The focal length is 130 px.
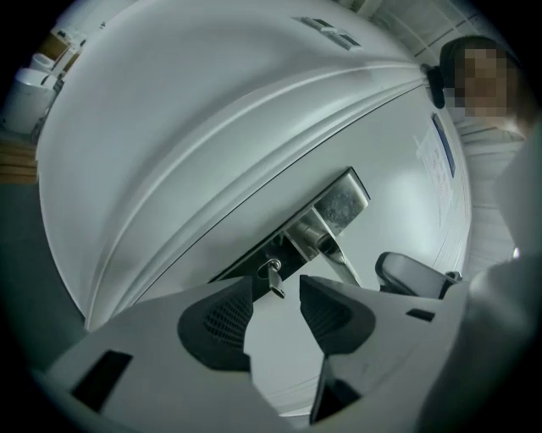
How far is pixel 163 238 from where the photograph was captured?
155 millimetres

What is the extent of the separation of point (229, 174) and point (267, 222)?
0.271ft

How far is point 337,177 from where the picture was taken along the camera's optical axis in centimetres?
18.3

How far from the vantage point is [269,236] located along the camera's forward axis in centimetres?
17.6

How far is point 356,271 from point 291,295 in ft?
0.438

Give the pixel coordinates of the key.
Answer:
(273, 277)

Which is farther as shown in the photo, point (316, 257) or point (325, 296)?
point (316, 257)

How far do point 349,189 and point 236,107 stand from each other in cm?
19.6

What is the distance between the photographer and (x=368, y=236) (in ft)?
0.674

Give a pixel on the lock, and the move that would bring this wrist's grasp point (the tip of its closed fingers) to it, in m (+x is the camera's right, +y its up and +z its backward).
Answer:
(254,269), offset (-0.035, -0.025, -0.062)

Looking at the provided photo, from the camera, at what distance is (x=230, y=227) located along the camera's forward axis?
17.3 cm

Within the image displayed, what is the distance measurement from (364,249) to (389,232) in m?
0.076

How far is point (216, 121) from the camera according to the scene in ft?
0.431

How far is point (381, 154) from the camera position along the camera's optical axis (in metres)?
0.195

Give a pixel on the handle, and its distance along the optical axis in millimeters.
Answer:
(326,244), 127 millimeters

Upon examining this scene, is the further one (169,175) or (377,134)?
(377,134)

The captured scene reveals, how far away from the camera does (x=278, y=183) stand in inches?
6.89

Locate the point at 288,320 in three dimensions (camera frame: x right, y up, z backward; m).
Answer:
(0.028, -0.205, -0.203)

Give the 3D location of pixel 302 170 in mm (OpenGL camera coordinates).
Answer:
(42, 64, -177)
